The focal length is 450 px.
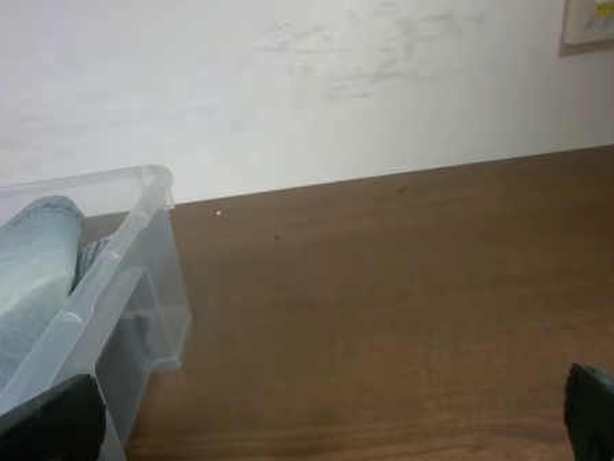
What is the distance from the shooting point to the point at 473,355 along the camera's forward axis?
32.1 cm

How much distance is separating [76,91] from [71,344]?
19.03 inches

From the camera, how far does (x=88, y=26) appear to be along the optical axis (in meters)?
0.534

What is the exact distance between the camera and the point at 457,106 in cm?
58.9

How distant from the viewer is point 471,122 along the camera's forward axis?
1.964 feet

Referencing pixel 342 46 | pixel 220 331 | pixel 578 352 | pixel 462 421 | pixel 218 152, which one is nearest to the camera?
pixel 462 421

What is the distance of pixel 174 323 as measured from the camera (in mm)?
348

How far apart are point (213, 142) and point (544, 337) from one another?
17.91 inches

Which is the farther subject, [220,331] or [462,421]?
[220,331]

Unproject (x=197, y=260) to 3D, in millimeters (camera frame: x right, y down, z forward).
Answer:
(-119, 33, 494)

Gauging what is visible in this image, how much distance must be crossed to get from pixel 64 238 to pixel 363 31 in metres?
0.413

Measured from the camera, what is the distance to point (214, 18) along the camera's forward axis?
0.534 m

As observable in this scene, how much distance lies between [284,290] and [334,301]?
52mm

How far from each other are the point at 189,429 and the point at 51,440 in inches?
9.60

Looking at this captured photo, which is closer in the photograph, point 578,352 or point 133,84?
point 578,352

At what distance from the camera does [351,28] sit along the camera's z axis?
1.779 ft

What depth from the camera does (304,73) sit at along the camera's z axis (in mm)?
566

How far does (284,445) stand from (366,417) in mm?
55

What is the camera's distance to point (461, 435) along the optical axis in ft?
0.877

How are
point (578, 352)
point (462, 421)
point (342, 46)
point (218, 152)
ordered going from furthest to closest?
point (218, 152) > point (342, 46) > point (578, 352) > point (462, 421)

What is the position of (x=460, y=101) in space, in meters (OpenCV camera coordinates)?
(0.202, -0.169, 0.585)

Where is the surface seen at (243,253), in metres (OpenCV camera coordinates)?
(-0.070, 0.025, 0.496)

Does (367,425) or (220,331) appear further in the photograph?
(220,331)
